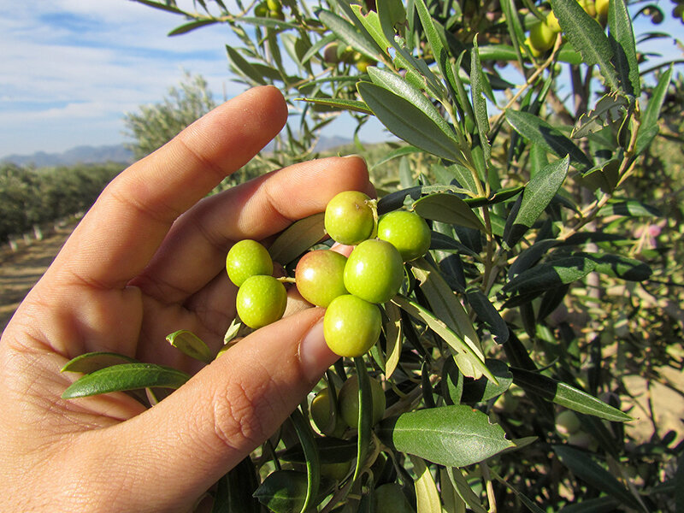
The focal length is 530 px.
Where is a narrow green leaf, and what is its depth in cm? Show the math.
Location: (445, 435)
Edges: (376, 430), (511, 444)
Apparent span = sqrt((511 - 376)^2 + (444 - 430)^2) = 136 px
True span: about 4.3 cm
Distance = focal length * true span / apparent span = 530 * 4.3 / 136 = 16.8 cm
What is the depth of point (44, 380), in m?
0.212
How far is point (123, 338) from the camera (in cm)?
25.8
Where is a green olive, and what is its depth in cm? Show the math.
Location: (351, 326)
Edges: (344, 356), (356, 297)
Apparent span = sqrt((356 - 344)^2 + (356 - 297)^2) = 60 px
True span: about 1.9 cm
Distance = focal length * true span / apparent span = 530 * 1.9 / 60 = 16.8 cm
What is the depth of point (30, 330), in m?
0.224
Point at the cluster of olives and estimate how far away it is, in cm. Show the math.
Location: (335, 273)
Edges: (236, 309), (429, 238)
Apparent span = sqrt((429 - 236)^2 + (309 - 238)^2) = 206 px
True span: about 7.0 cm
Distance = focal length * true span / apparent span = 530 * 7.0 / 206 = 18.0 cm
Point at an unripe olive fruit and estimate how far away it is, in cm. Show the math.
Location: (374, 271)
Edges: (368, 301), (380, 240)
Apparent span = sqrt((380 - 368)^2 + (301 - 240)^2) = 62 px
True span: about 1.9 cm
Distance = focal length * true span / apparent span = 530 * 1.9 / 62 = 16.2 cm
